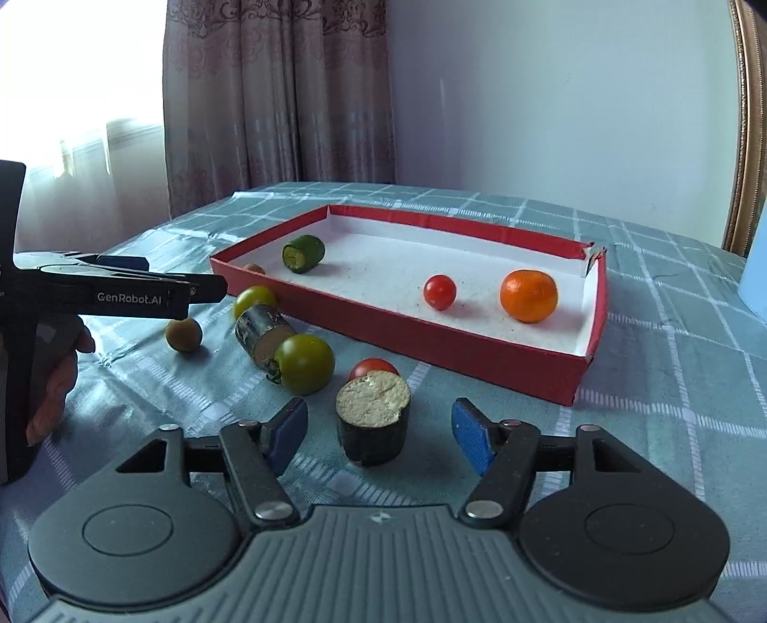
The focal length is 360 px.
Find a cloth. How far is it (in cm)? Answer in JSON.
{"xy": [675, 379], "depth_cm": 18.5}
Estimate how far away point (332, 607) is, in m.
0.036
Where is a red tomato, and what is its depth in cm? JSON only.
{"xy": [440, 291], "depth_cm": 26.6}
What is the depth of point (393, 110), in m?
1.245
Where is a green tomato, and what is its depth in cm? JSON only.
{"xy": [305, 358], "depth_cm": 19.4}
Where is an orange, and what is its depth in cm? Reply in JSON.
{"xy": [528, 293], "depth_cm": 24.1}
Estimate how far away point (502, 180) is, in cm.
110.2
